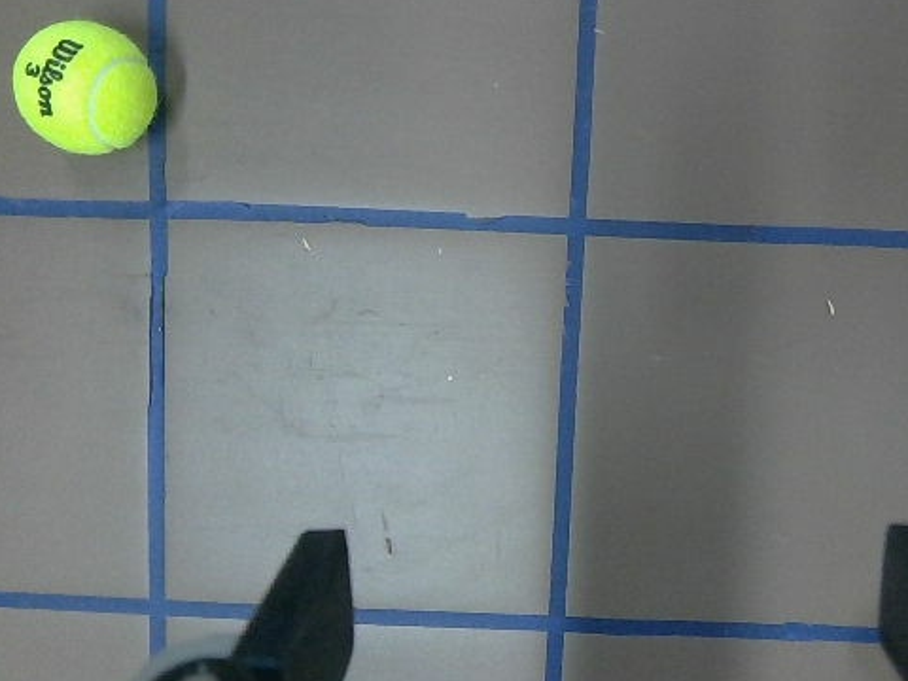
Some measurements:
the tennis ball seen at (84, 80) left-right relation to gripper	Left
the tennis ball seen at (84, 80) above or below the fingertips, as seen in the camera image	Above
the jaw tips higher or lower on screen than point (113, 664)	Higher
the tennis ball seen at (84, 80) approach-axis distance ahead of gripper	11.9 in
